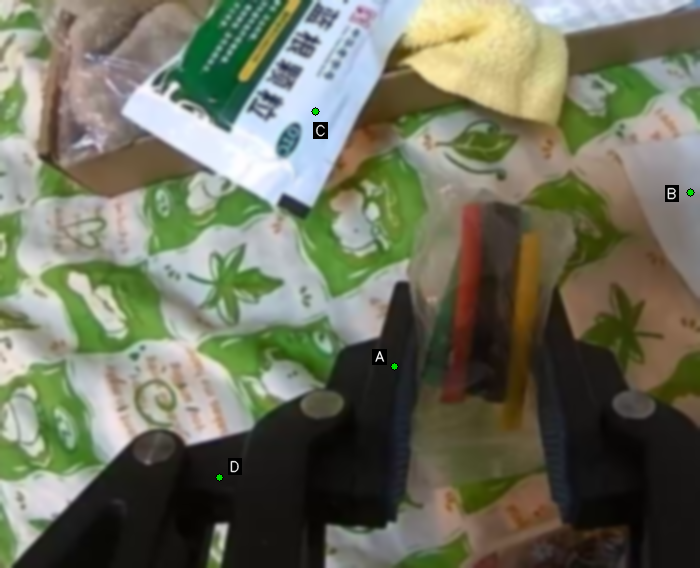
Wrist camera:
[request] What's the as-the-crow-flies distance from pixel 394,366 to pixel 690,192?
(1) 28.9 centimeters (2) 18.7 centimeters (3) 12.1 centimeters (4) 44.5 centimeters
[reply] (3)
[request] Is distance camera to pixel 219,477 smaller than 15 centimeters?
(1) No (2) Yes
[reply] (2)
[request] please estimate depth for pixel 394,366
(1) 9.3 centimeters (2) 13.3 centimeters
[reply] (1)
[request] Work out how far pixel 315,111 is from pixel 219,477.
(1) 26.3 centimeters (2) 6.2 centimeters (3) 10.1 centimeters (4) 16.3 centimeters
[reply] (3)
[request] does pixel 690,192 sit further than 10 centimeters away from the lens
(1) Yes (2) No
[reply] (1)
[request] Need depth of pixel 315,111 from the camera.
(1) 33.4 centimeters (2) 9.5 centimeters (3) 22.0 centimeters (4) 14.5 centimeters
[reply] (4)
